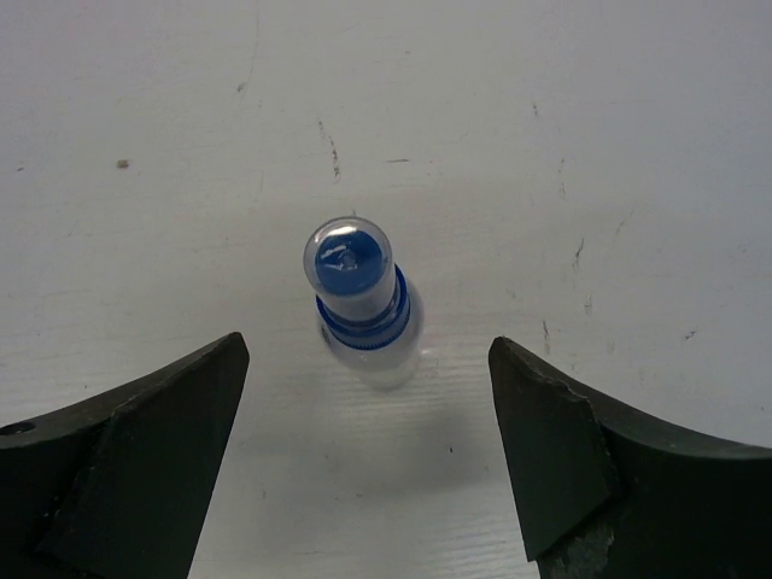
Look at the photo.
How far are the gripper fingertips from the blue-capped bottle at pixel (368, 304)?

Around 0.056 m, I'd say.

